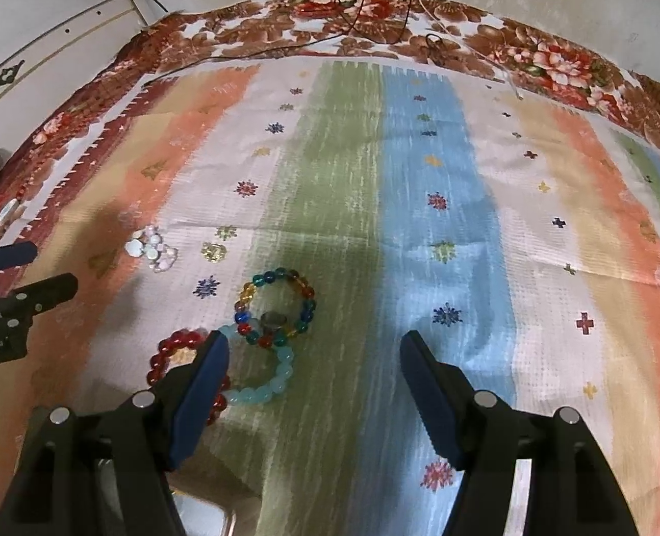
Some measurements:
In camera coordinates, the surface at (148, 85) has a depth of 49.8 centimetres.
In camera coordinates, the surface at (116, 68) has a depth of 57.9 centimetres.
In camera coordinates, the surface at (416, 273) has a depth of 24.2 centimetres.
